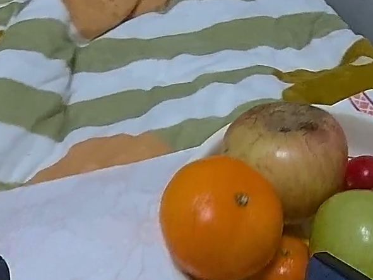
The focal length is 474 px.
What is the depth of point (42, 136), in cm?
57.5
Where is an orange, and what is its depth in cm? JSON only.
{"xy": [220, 217], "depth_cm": 19.7}
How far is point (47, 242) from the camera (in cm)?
26.8
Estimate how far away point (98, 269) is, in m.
0.257
